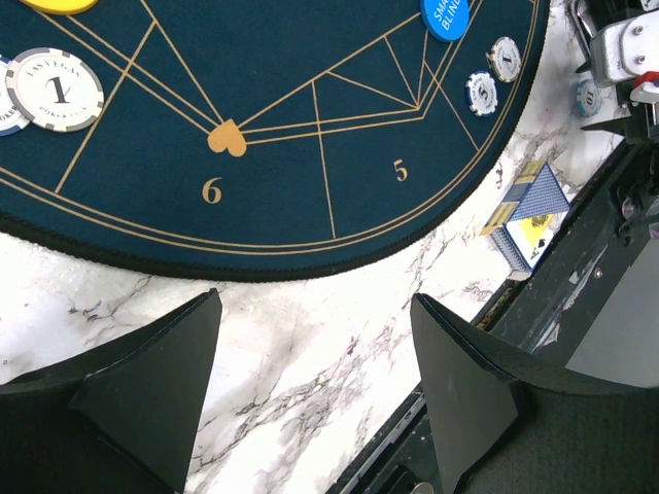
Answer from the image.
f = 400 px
How big is the sideways gap from the hand to the blue-edged chip located at (12, 120), and which way (m)? Roughly is fine. Answer in JSON. Positive means right.

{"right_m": -0.15}

tool tip to the whitish poker chip located at (54, 87), distance please
Use m. Roughly is fine. Answer in JSON.

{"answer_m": 0.17}

how far do I still have to push forward to be even with the blue-edged chip located at (12, 120)
Use m. Roughly is fine. Answer in JSON.

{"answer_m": 0.09}

